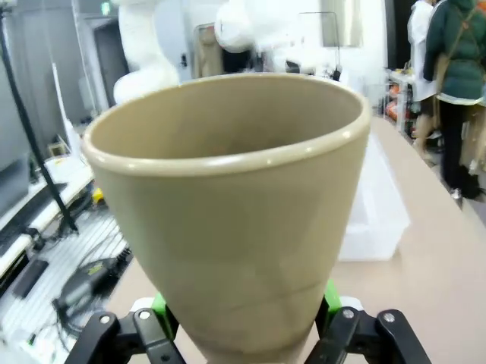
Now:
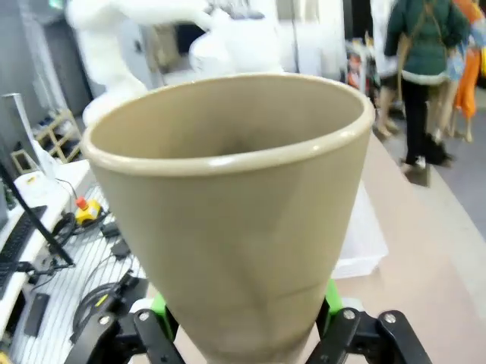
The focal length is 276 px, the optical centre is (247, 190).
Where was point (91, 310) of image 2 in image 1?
[82, 277]
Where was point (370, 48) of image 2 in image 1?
[411, 76]
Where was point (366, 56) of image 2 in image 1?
[407, 84]
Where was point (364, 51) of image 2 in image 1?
[405, 79]
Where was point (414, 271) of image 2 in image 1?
[442, 262]
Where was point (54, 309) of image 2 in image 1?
[49, 275]
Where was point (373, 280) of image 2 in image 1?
[393, 265]
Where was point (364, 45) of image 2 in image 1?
[405, 74]
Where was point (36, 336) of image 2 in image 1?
[23, 296]
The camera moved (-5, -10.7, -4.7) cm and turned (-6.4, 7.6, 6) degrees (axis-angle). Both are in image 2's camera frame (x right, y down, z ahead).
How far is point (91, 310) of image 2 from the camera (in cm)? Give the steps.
In image 1: (82, 277)
Lens distortion: too large to triangulate
Estimated depth ~ 55.6 cm
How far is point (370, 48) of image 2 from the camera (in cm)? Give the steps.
In image 1: (411, 76)
Lens distortion: too large to triangulate
Estimated depth ~ 249.1 cm
